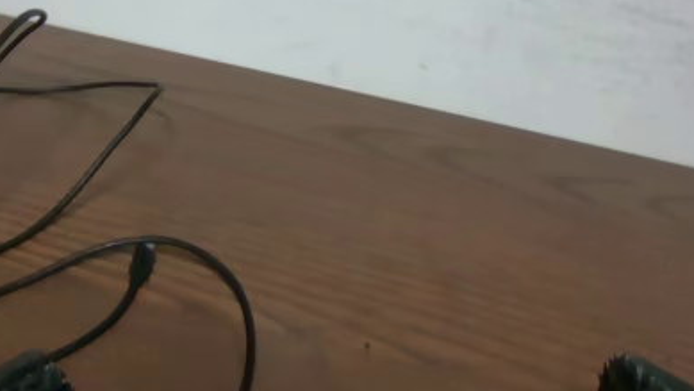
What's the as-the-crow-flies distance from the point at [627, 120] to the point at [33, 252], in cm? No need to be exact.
56
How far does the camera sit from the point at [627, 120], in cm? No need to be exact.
60
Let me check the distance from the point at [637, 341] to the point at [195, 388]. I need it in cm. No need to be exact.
27
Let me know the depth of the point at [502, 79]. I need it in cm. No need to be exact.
59
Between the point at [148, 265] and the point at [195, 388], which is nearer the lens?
point at [195, 388]
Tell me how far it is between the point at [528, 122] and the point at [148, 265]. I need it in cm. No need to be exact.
43
